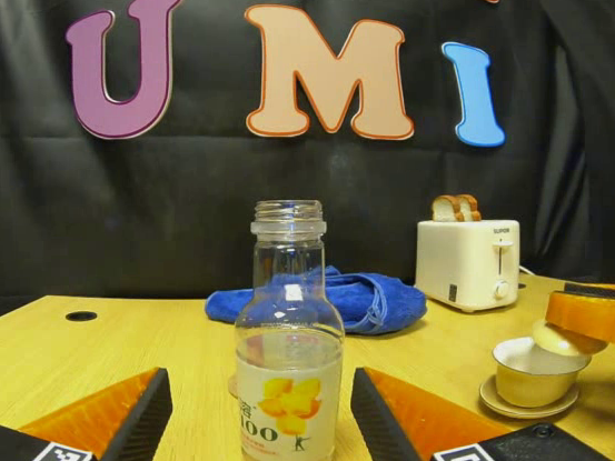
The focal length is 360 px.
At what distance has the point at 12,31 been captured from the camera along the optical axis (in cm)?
43.1

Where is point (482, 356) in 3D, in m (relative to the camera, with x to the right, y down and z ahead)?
(0.202, 0.161, 0.348)

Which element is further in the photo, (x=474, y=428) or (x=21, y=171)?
(x=21, y=171)

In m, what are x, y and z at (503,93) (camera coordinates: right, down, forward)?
(0.492, -0.371, 0.720)

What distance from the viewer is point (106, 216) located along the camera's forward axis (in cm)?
56.2

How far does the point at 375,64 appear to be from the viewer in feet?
2.118

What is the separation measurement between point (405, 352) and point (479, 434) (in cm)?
29.8

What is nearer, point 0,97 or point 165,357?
point 165,357

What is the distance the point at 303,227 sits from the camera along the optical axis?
0.173m

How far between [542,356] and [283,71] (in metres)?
0.629

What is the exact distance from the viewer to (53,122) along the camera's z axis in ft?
1.659

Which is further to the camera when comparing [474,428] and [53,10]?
[53,10]

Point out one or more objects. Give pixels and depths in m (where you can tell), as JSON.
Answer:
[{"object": "capless clear glass water bottle", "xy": [288, 348]}, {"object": "uncovered cream ceramic teacup", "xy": [538, 370], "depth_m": 0.208}]

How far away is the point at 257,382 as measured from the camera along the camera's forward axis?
0.160m

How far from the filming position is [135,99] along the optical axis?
53.6cm

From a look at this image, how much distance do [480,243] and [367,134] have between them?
31.3 centimetres

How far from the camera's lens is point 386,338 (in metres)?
0.429

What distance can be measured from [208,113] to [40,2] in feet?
1.713
